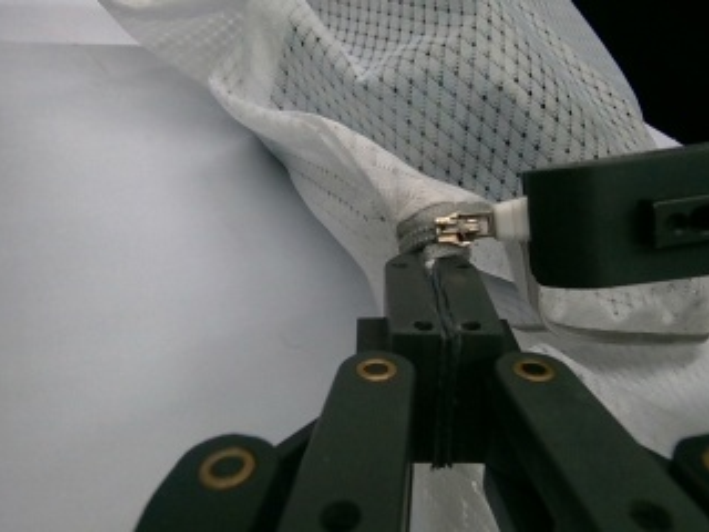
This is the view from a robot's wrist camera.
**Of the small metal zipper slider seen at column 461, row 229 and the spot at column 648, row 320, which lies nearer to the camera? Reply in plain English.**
The small metal zipper slider seen at column 461, row 229 and the spot at column 648, row 320 differ in depth, and the closer of them is the small metal zipper slider seen at column 461, row 229.

